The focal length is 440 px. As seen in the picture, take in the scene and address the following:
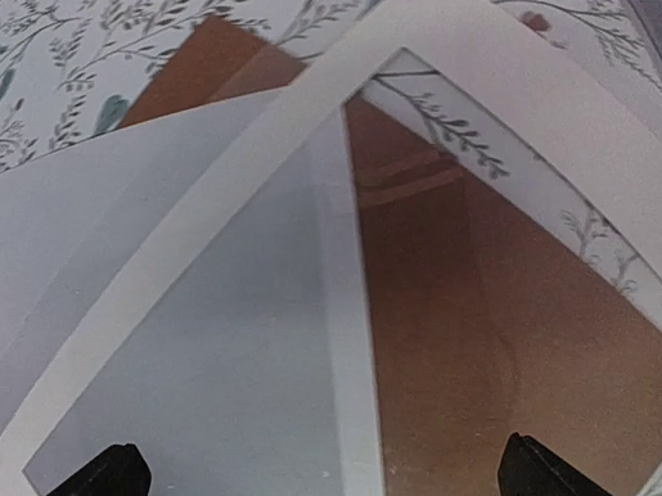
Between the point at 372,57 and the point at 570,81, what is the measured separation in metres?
0.091

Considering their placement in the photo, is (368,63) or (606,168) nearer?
(606,168)

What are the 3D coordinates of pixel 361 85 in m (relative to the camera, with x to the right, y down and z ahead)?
(0.014, -0.071, 0.183)

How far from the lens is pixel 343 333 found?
170 millimetres

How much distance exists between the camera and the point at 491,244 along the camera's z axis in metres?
0.165

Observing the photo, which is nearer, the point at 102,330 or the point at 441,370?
the point at 441,370

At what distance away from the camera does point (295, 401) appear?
0.169 meters

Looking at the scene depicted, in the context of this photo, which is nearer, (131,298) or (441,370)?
(441,370)

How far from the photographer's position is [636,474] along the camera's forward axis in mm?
139

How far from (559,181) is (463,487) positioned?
0.130 m

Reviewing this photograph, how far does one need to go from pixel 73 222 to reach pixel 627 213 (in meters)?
0.262

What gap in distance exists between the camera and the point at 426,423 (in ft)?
0.523

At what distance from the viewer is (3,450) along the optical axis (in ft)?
0.628

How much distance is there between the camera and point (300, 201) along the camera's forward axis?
0.591 feet

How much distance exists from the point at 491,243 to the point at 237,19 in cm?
16.4

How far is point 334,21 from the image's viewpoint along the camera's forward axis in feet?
0.625

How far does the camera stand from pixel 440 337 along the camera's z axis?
0.163 metres

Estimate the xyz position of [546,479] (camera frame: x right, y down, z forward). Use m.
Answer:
(0.044, 0.046, 0.072)

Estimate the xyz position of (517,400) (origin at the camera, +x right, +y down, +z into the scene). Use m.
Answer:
(0.073, 0.059, 0.155)

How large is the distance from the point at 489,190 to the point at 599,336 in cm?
7.5

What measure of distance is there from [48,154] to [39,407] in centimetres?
14.3
